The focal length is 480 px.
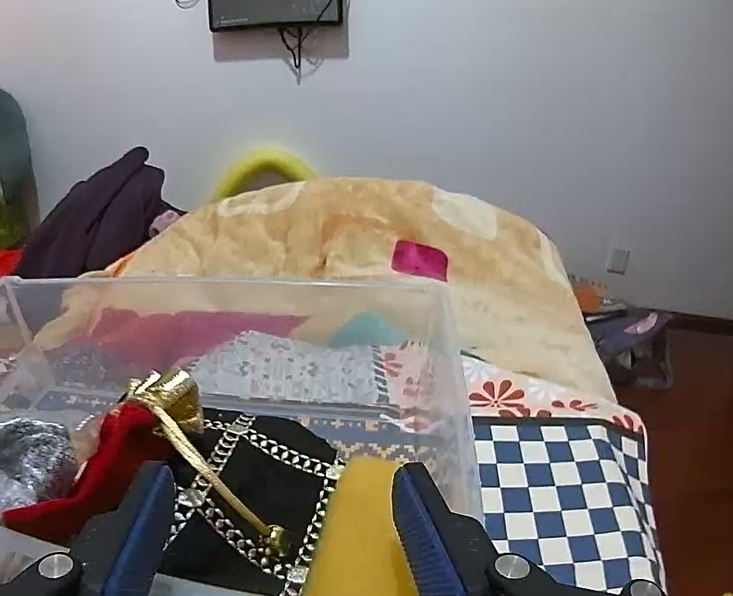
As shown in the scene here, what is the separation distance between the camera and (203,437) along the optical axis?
18.4 cm

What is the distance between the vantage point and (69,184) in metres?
1.47

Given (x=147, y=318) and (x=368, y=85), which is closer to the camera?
(x=147, y=318)

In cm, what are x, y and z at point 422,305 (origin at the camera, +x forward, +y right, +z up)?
(22.5, 2.7, -0.3)

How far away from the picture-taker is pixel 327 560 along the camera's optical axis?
124mm

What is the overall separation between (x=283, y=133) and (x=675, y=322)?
1719 mm

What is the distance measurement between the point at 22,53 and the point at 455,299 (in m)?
1.70

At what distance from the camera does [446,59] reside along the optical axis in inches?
52.75

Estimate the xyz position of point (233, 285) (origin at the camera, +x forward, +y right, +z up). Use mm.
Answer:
(227, -64, 7)

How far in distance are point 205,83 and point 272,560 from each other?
1.52 m

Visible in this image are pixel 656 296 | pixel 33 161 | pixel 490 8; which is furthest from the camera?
pixel 656 296

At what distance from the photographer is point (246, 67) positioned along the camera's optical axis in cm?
134.4

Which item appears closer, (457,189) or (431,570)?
(431,570)

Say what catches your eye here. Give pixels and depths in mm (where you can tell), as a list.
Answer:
- silver chain (296, 576)
- clear plastic bin (449, 387)
- piled orange quilt (371, 233): 729 mm
- wooden floor (711, 434)
- yellow sponge (360, 542): 131 mm

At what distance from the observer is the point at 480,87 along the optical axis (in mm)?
1378

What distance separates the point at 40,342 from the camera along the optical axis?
244 mm

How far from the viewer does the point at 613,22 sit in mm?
1244

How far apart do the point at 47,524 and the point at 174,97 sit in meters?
1.55
